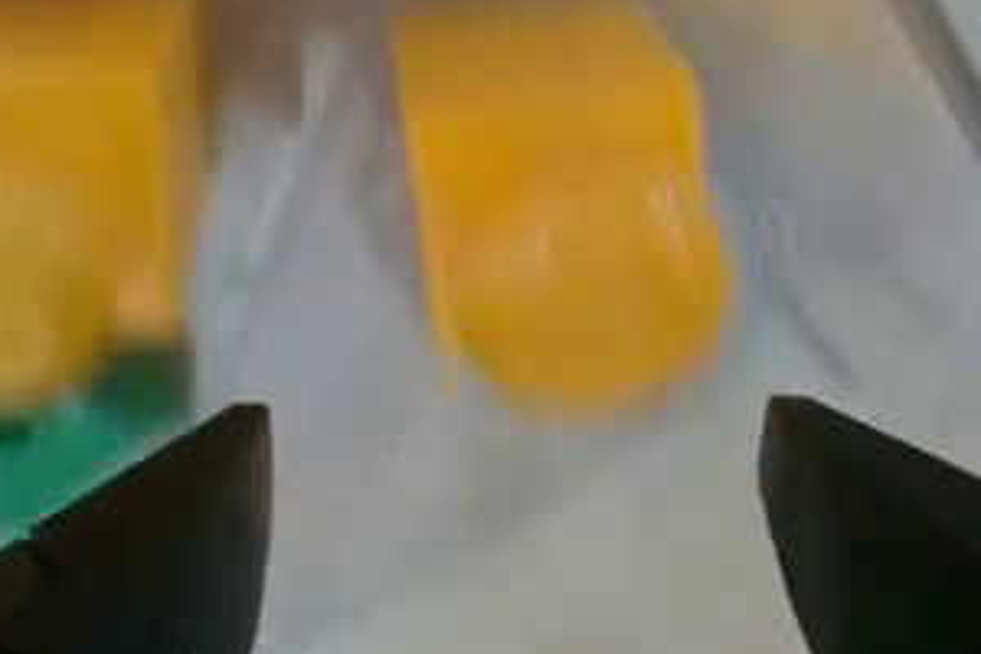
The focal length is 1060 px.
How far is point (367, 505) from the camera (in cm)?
18.6
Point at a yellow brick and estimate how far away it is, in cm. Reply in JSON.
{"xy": [619, 338], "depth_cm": 10.3}
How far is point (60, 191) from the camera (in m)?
0.100
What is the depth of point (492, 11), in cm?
13.9
